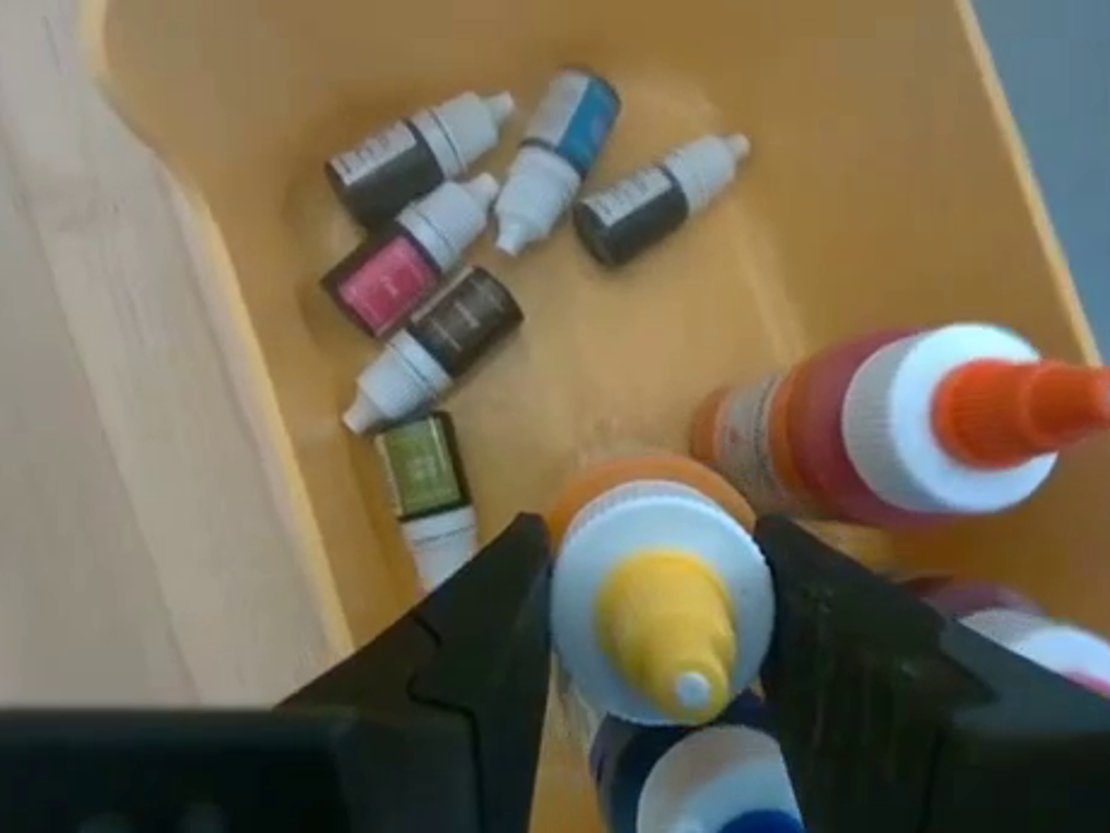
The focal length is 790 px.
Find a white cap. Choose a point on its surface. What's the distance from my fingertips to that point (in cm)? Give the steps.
Where the fingertips would meet: pixel (643, 563), depth ≈ 10.9 cm
White cap: pixel (441, 533), depth ≈ 17.9 cm
Forward = object depth - fingertip depth = 17.9 - 10.9 = 7.0 cm
Right of the fingertips ≈ -3.9 cm
Down from the fingertips ≈ 0.5 cm
Distance = sqrt(forward^2 + right^2 + down^2) = sqrt(7.0^2 + (-3.9)^2 + 0.5^2) = 8.0 cm
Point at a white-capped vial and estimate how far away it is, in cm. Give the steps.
Position in the image: (641, 208)
Edge pixels: (652, 167), (681, 223)
Size in pixels = sqrt((681 - 652)^2 + (223 - 167)^2) = 63 px
True size ≈ 1.5 cm
Depth = focal length * true size / size in pixels = 790 * 1.5 / 63 = 18.8 cm
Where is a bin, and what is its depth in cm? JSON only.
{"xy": [875, 229], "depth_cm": 17.2}
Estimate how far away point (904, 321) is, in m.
0.172
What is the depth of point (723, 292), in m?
0.206
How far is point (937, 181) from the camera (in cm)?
15.1
